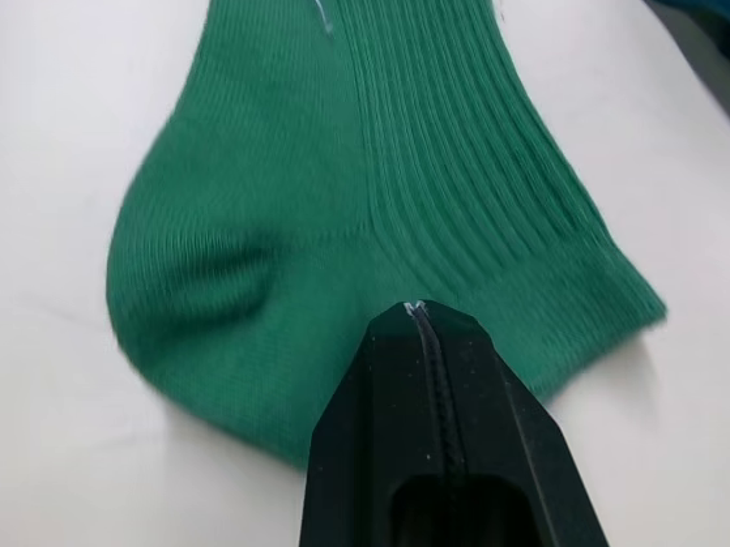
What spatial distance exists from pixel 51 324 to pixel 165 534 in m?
0.04

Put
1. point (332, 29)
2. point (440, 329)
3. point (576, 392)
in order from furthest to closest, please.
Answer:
point (332, 29) > point (576, 392) > point (440, 329)

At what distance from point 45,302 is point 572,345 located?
0.10m

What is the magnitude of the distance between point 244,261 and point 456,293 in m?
0.04

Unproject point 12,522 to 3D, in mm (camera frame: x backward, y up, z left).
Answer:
(-84, -41, 58)

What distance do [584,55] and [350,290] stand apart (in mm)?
104

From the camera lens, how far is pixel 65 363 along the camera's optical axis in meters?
0.09

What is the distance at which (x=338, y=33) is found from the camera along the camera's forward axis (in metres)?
0.13

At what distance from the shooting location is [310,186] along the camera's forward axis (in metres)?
0.11

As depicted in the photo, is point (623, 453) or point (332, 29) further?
point (332, 29)

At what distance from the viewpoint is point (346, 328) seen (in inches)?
3.78

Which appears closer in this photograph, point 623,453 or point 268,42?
point 623,453

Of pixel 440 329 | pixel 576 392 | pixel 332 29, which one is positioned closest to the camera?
pixel 440 329

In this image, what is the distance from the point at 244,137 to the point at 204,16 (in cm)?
4.4

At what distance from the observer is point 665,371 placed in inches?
4.20

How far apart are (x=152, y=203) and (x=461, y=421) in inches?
2.58

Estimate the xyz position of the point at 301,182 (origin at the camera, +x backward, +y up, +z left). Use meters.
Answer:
(-0.108, 0.019, 0.014)

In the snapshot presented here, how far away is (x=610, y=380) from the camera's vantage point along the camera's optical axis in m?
0.10

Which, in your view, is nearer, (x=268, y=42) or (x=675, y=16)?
(x=268, y=42)

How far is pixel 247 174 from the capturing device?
102mm

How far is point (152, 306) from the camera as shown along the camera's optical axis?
0.08m

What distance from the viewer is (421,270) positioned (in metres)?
0.11

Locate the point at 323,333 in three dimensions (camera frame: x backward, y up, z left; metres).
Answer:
(-0.094, -0.011, 0.008)
